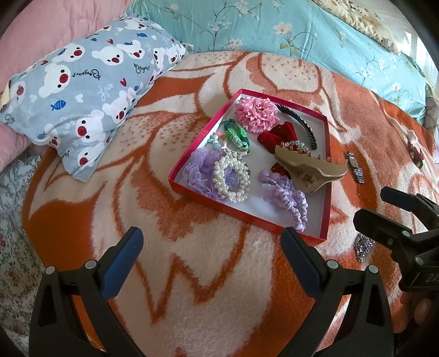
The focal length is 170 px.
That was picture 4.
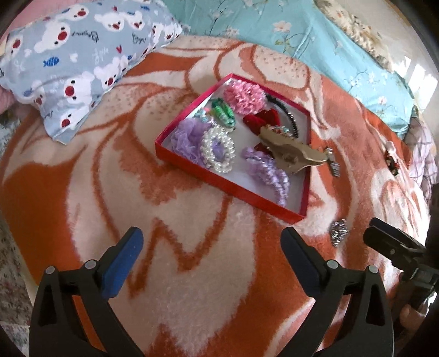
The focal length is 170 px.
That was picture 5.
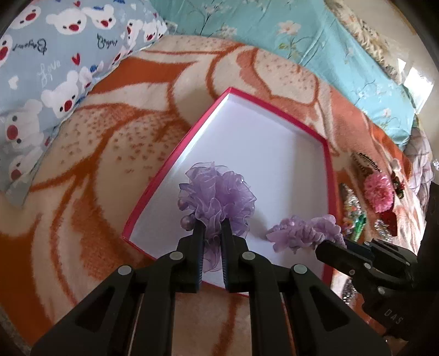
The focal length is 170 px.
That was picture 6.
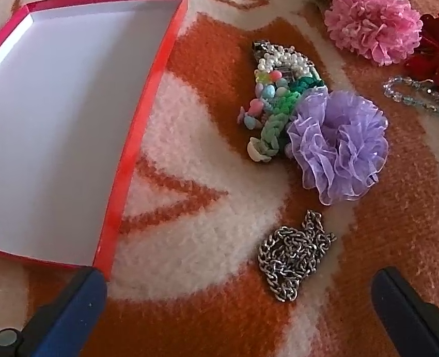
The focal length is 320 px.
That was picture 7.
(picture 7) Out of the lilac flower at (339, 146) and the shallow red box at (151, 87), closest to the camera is the lilac flower.
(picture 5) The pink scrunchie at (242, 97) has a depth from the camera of 0.28 metres.
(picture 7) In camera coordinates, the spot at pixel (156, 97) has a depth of 0.24 metres.
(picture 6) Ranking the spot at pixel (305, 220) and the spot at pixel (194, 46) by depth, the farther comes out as the spot at pixel (194, 46).
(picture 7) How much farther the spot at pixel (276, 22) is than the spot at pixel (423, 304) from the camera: 0.24 metres.
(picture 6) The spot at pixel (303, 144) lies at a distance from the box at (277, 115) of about 0.07 metres.
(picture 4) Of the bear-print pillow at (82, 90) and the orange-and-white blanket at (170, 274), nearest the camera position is the orange-and-white blanket.
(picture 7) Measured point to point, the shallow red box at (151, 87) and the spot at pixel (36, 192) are 0.11 metres apart.
